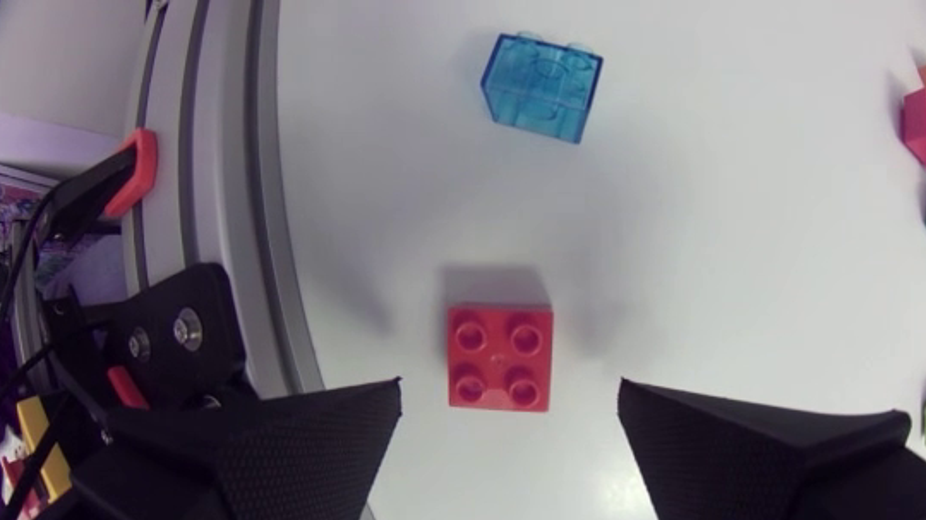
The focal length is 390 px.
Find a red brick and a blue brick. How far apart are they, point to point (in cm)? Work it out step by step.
Red brick: at (501, 350), depth ~ 11.5 cm
Blue brick: at (542, 86), depth ~ 9.8 cm
Gap across the image ~ 7.6 cm
Depth gap = 11.5 - 9.8 = 1.7 cm
Straight-line distance = sqrt(gap across the image**2 + depth gap**2) = sqrt(7.6**2 + 1.7**2) = 7.8 cm
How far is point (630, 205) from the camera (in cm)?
12.7
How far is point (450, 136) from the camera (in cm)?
13.0
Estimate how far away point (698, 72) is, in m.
0.121
